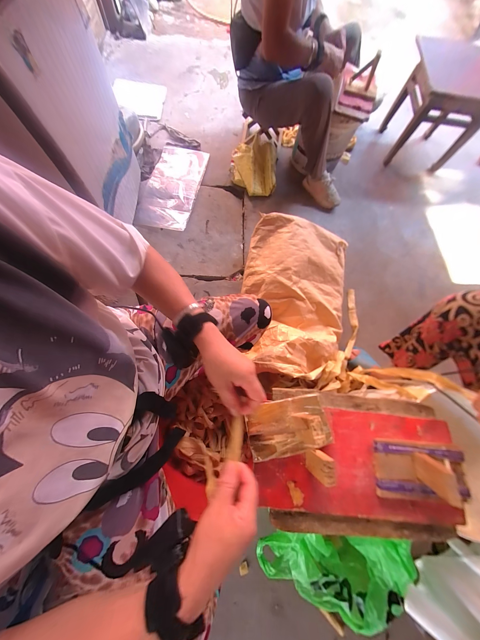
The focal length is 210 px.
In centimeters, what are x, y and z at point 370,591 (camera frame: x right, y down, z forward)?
(37.1, 77.4, 58.5)

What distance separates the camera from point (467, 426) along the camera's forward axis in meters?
0.56

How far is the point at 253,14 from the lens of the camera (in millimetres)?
640

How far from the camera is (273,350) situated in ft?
2.17

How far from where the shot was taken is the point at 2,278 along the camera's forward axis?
16.0cm

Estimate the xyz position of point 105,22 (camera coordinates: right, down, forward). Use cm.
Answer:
(-93.7, -206.9, 142.2)

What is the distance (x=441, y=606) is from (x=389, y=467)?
0.39 metres

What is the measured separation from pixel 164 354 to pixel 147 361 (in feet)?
0.16

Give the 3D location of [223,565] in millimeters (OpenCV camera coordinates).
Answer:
(-17, 257, 215)

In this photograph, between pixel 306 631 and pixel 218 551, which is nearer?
pixel 218 551

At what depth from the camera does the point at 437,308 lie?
0.58 m

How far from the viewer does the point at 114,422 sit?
0.29m

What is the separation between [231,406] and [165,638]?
0.21 m

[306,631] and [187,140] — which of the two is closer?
[306,631]

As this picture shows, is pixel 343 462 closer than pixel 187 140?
Yes

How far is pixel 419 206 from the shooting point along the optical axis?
3.681 ft

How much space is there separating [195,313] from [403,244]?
3.951 ft

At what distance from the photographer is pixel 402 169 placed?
116.0cm

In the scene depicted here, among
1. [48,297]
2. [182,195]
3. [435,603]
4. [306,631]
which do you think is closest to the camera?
[48,297]

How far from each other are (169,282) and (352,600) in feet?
3.30

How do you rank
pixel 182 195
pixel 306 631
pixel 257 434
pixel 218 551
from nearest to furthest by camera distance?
pixel 218 551 → pixel 257 434 → pixel 306 631 → pixel 182 195

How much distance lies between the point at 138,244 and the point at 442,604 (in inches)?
36.41

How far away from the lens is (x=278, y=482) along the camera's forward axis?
0.36 m
